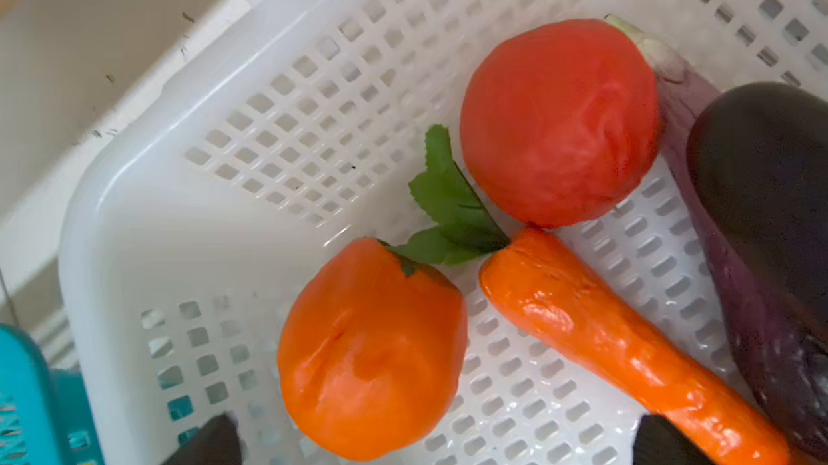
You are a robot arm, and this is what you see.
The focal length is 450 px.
To carry the carrot located at <627, 350> over to the round orange located at <371, 350>, should the arm head toward the left side of the frame?

yes

Which image half, right or left, should the arm drop a lid in so it shares a side with the red tomato located at <557, 122>?

right

Which way should a virtual pan shift the view, left or right, so that the red tomato located at <557, 122> drifts toward the edge?

left

If the gripper moved sideways into the carrot located at <627, 350>, which side of the gripper, right or left, would trail behind the contact, as the camera sees it?

left

